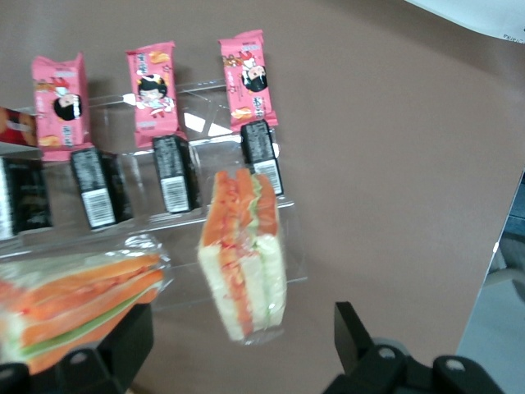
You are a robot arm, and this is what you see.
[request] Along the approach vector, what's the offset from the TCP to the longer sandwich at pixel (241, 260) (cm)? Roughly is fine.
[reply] 4
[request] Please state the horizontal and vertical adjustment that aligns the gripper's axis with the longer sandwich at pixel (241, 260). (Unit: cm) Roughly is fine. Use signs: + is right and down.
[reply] (-1, -1)
